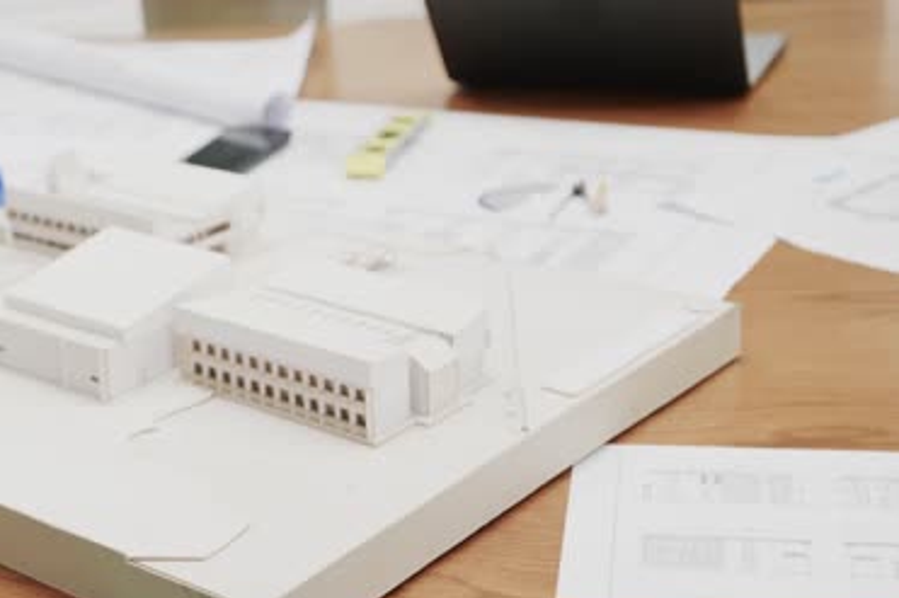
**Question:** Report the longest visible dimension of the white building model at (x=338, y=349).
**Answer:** Somewhere around 0.29m.

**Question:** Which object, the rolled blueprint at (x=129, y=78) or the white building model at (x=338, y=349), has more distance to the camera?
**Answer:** The rolled blueprint, I'd say.

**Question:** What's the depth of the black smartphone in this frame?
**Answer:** 3.43m or so.

